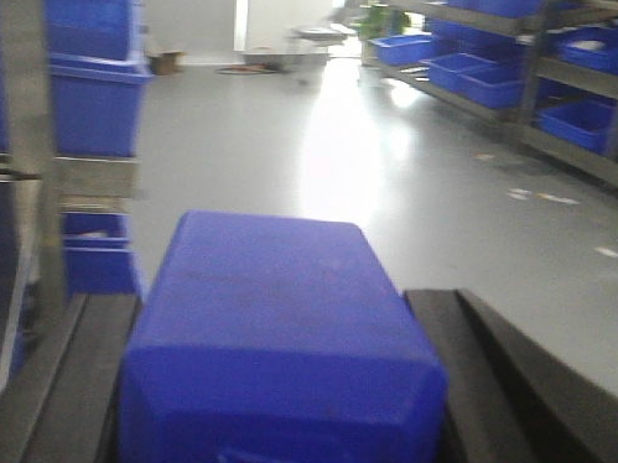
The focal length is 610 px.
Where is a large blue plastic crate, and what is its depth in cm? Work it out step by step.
Position in the image: (280, 365)
Edges: (126, 347), (431, 347)
Size in the image = 431 - 126 = 305 px
Physical size ≈ 4.0 cm
Distance from the camera = focal length · physical size / size in the image = 610 · 4.0 / 305 = 8.0 cm
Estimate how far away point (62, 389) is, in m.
0.085
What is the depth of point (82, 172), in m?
0.974
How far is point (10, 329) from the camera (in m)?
0.535
